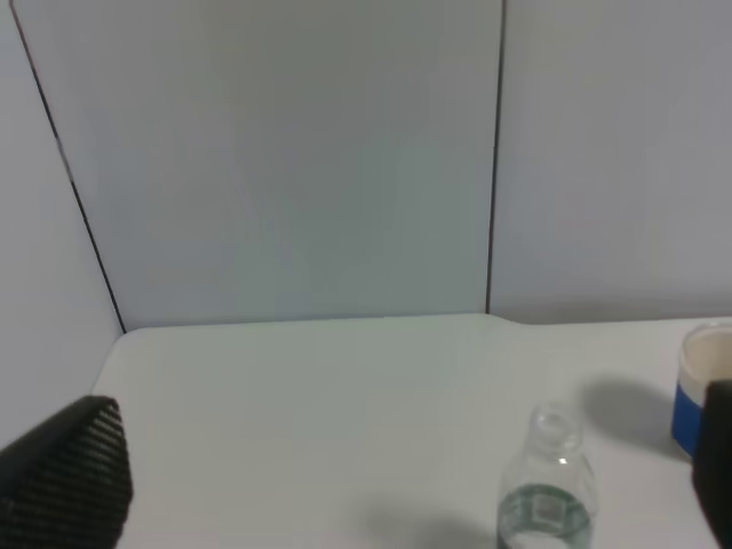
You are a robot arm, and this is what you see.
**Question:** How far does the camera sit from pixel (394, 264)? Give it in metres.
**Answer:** Somewhere near 0.721 m.

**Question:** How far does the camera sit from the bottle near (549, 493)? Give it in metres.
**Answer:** Somewhere near 0.391 m.

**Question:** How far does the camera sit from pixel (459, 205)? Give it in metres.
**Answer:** Somewhere near 0.680 m.

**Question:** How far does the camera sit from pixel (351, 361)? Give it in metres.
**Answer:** Somewhere near 0.676 m.

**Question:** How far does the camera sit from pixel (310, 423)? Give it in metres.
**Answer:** Somewhere near 0.603 m.

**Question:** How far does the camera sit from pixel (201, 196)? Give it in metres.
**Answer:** Somewhere near 0.681 m.

